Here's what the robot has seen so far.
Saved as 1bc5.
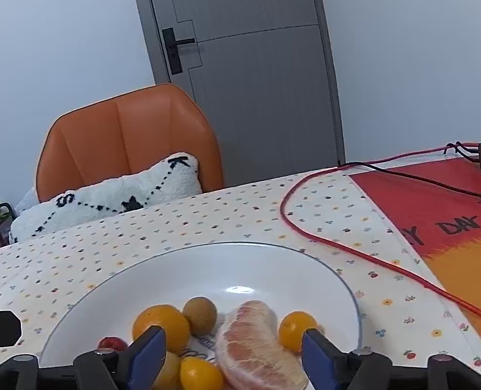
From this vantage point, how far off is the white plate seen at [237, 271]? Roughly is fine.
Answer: 29 centimetres
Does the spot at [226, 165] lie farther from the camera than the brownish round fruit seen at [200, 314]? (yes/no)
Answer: yes
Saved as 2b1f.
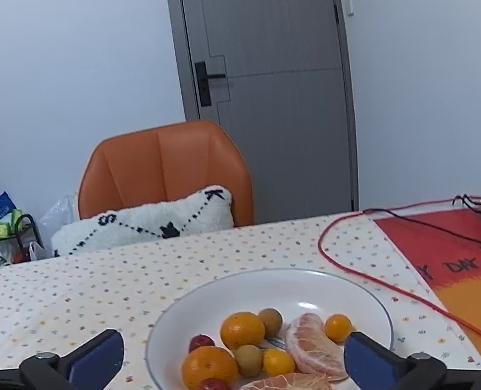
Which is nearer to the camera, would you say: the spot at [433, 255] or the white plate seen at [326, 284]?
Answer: the white plate seen at [326, 284]
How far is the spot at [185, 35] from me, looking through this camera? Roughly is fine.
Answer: 180 centimetres
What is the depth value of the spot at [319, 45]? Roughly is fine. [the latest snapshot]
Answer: 186 centimetres
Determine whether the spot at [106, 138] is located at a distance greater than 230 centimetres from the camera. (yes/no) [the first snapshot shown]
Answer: no
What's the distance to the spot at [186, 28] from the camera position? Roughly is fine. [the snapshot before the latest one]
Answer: 170 centimetres
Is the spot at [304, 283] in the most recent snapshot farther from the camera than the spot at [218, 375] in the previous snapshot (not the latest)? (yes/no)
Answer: yes
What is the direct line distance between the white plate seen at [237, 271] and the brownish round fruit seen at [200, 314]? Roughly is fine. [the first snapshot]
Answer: 6 centimetres
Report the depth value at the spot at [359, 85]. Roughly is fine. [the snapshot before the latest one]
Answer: 156 centimetres
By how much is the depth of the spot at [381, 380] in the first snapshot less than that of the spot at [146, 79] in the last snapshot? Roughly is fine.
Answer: 179 centimetres
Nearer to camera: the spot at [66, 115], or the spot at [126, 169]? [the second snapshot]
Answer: the spot at [126, 169]
